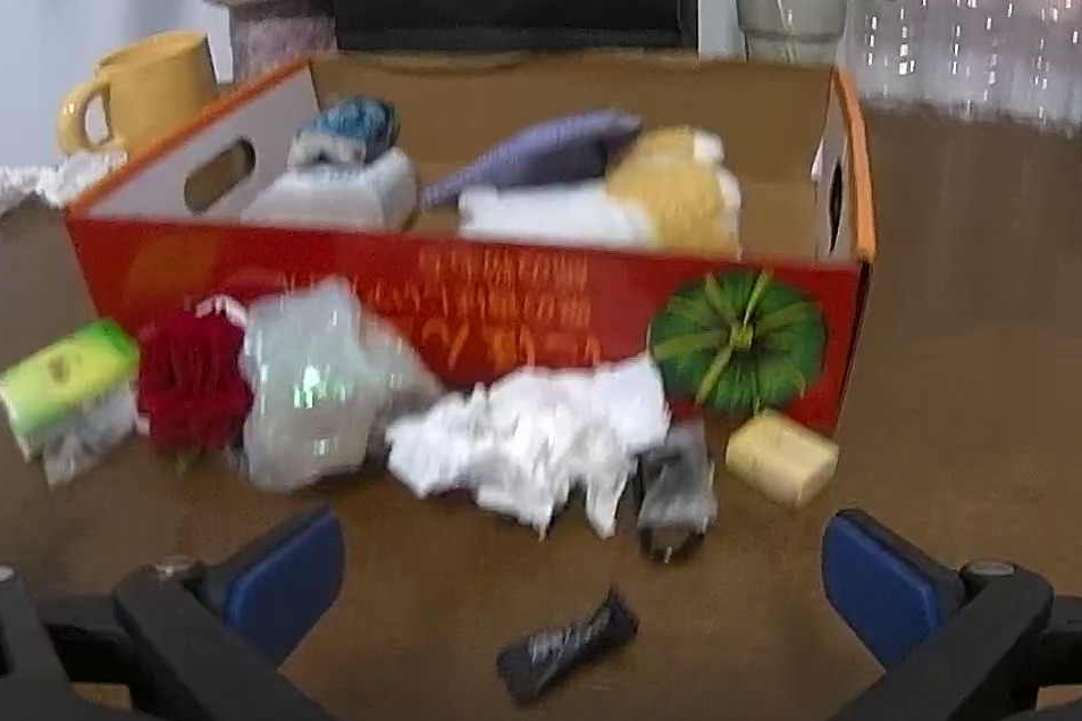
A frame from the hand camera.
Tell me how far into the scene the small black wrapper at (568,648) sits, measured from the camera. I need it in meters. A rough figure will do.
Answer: about 0.22 meters
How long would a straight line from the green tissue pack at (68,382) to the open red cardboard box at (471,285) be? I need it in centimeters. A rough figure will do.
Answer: about 18 centimeters
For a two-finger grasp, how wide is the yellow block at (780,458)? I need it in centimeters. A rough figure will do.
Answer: about 4 centimeters
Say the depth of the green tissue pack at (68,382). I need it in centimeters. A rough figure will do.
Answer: about 31 centimeters
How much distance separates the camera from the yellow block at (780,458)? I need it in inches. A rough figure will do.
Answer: about 11 inches
